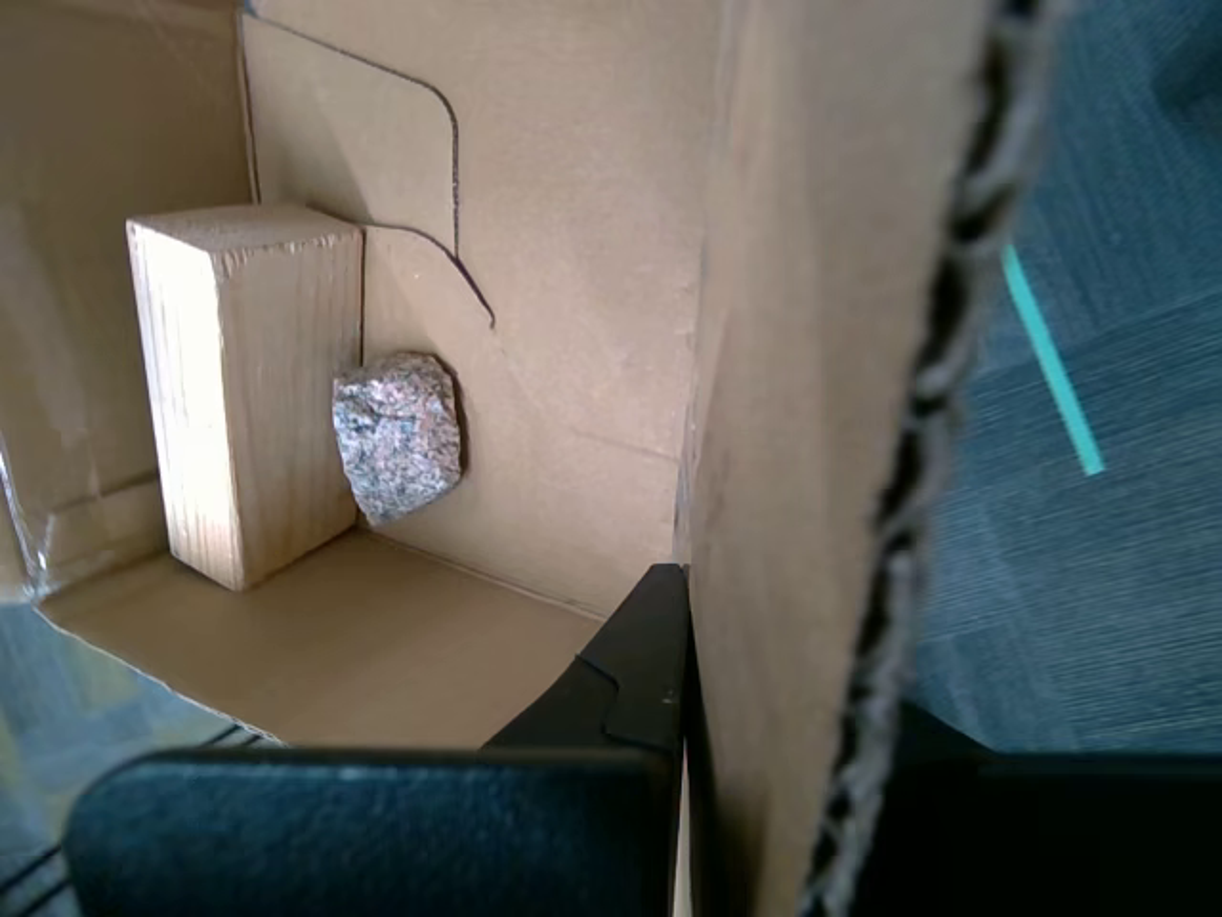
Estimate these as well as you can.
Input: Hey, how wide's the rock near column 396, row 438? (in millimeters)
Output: 42 mm
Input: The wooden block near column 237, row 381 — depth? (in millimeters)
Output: 221 mm
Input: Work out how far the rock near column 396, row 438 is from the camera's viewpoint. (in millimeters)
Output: 248 mm
